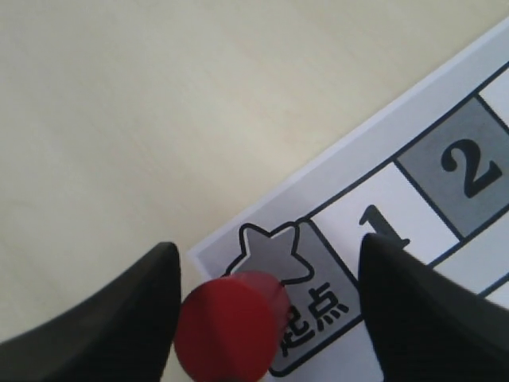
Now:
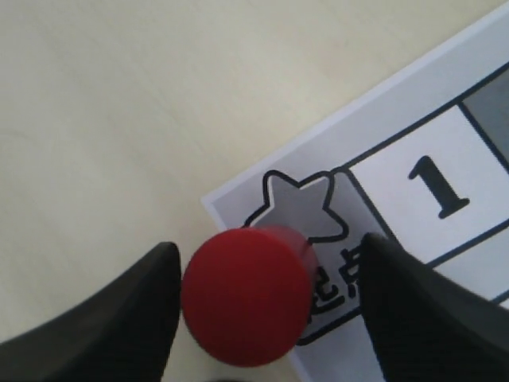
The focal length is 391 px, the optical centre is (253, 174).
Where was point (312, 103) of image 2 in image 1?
[276, 165]
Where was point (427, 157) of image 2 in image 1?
[373, 206]
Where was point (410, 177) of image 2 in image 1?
[361, 223]
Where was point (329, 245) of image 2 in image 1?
[299, 286]
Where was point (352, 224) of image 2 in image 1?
[317, 266]
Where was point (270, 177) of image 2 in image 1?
[245, 230]
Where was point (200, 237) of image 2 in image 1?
[187, 286]
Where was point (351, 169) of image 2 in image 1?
[312, 218]
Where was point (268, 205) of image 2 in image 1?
[245, 254]
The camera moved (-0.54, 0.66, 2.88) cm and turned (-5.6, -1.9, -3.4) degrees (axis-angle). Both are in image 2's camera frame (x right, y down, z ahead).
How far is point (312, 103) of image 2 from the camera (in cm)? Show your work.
Match in image 1: (276, 165)
Lens distortion: small
With the camera's turn undone = (276, 165) rotated by (5.6, 1.9, 3.4) degrees = (291, 128)
Shift in y = 128 − 103 = 25 px
Pixels from centre = 128 − 174 = -46 px
Depth = (focal length × move down − pixels from centre × move ahead) / shift = (391 × 0.66 − (-46) × 2.88) / 25 = (258.06 − (-132.48)) / 25 = 390.54 / 25 = 15.6 cm
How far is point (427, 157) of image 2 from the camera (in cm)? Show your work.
Match in image 1: (373, 206)
Lens distortion: small
With the camera's turn undone = (373, 206) rotated by (5.6, 1.9, 3.4) degrees = (386, 175)
Shift in x = 386 − 427 = -41 px
Pixels from centre = 386 − 253 = 133 px
Depth = (focal length × move right − pixels from centre × move ahead) / shift = (391 × (-0.54) − 133 × 2.88) / (-41) = (-211.14 − 383.04) / (-41) = -594.18 / (-41) = 14.5 cm
